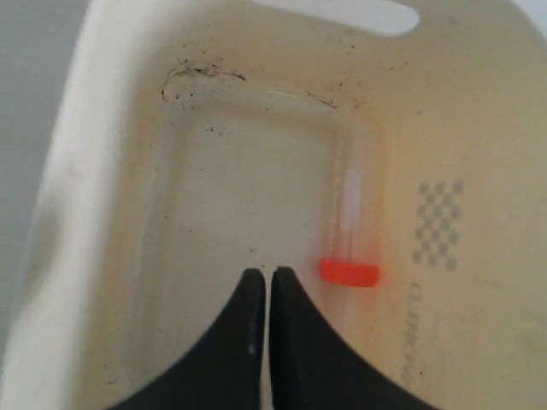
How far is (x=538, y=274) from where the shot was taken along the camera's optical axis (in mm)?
162

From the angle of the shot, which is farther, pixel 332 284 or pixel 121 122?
pixel 332 284

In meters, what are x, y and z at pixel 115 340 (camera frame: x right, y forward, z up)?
(-0.090, 0.244, -0.088)

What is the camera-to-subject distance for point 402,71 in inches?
8.79

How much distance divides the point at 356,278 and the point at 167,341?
119 millimetres

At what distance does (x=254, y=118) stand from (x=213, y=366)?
213 millimetres

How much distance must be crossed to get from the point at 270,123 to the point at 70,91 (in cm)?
16.2

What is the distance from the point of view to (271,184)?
27.1cm

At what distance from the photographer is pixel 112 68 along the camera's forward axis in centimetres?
15.1

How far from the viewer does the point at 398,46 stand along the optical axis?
202mm

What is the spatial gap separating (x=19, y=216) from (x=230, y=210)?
0.119 metres

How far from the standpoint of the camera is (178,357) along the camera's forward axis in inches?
9.96

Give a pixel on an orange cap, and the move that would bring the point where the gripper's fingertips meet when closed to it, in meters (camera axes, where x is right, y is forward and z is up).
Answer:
(349, 272), offset (0.048, 0.134, -0.019)

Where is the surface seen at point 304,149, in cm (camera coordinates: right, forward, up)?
(2.2, 27.6, 2.4)

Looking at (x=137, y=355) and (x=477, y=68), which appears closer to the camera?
(x=477, y=68)

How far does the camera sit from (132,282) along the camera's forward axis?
247 mm

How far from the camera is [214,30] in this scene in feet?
0.682

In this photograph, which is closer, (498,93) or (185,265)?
(498,93)
